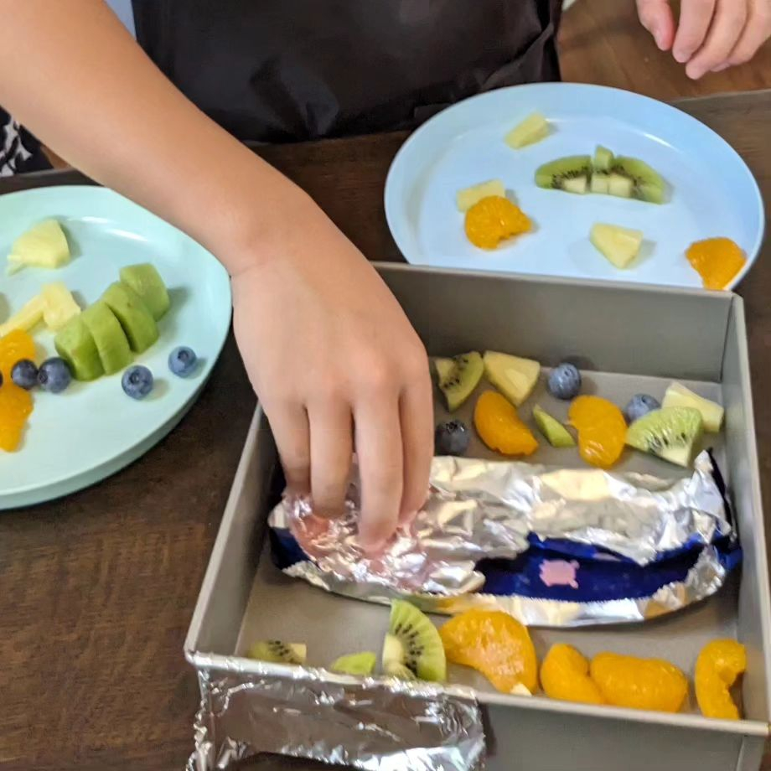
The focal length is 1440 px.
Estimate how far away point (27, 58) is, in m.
0.57
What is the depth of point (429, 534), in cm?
61.3
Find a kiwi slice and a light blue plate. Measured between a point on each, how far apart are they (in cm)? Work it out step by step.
Kiwi slice: pixel (413, 645), depth ≈ 57.9 cm
Light blue plate: pixel (563, 214), depth ≈ 76.0 cm
Gap across the image ≈ 21.2 cm
Depth gap = 76.0 - 57.9 = 18.1 cm
Total distance = √(gap across the image² + depth gap²) = √(21.2² + 18.1²) = 27.9 cm
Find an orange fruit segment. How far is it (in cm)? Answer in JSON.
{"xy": [492, 648], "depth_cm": 57.5}
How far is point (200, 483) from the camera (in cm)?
64.4
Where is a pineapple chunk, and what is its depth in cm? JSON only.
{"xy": [41, 246], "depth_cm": 73.6}
